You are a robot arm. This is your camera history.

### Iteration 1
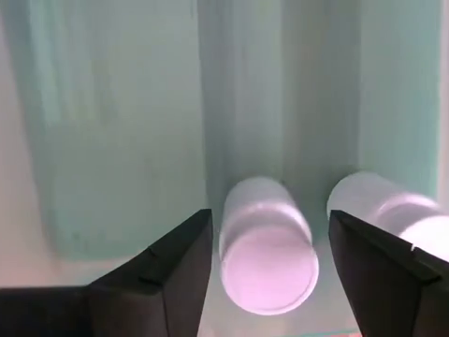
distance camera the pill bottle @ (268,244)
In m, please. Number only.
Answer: 0.093
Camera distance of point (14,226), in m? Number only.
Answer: 0.174
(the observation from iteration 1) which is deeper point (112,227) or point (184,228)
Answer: point (112,227)

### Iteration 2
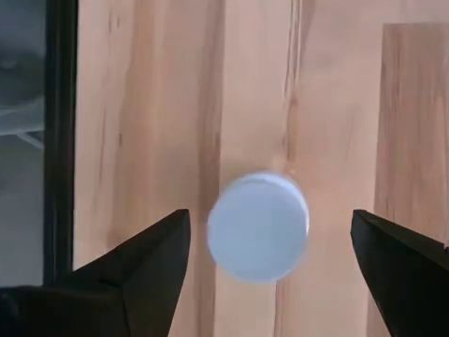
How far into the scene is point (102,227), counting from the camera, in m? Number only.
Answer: 0.197

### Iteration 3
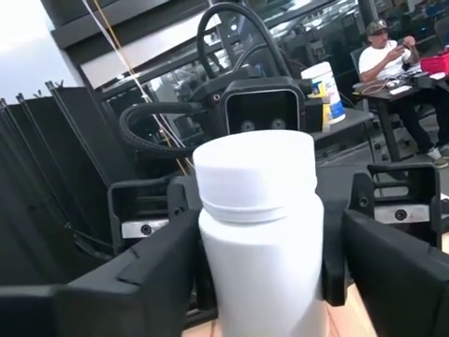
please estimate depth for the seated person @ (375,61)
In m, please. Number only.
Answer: 2.644

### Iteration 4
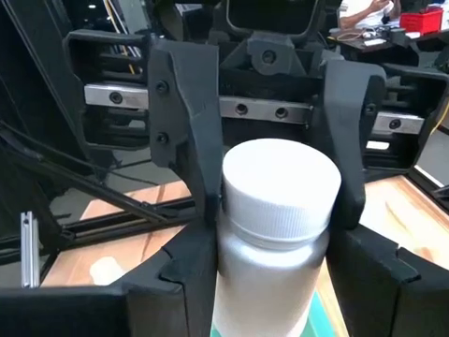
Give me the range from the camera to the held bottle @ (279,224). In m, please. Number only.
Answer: 0.074
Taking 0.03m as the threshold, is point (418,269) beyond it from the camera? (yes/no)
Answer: Yes.
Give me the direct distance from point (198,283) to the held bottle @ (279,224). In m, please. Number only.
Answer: 0.024
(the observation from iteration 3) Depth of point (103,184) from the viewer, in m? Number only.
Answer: 2.755
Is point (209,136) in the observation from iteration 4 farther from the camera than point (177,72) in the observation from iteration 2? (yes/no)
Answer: No.
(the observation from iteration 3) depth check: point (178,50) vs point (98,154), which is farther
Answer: point (178,50)
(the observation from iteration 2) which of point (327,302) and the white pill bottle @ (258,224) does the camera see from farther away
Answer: point (327,302)
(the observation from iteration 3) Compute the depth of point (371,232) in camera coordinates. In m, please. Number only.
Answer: 0.082
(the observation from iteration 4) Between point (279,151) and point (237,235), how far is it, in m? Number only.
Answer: 0.028
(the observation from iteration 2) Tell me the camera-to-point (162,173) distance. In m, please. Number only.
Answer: 0.186
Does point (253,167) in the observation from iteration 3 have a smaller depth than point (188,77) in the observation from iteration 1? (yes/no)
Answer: Yes.
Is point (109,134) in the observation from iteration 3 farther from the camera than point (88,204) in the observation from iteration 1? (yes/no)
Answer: Yes.
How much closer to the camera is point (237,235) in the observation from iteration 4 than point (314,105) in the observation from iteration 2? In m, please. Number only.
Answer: 0.081
